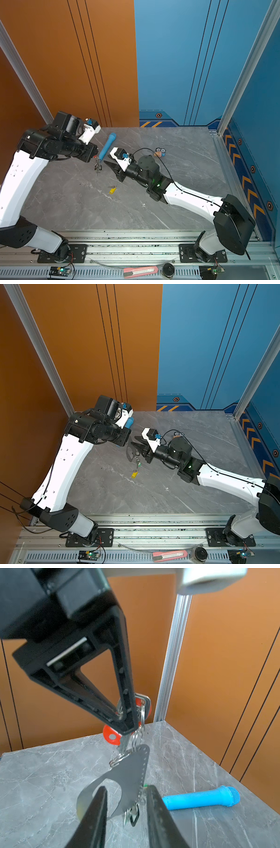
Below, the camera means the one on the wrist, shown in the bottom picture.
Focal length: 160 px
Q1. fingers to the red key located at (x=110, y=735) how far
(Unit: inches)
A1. approx. 1.9 inches

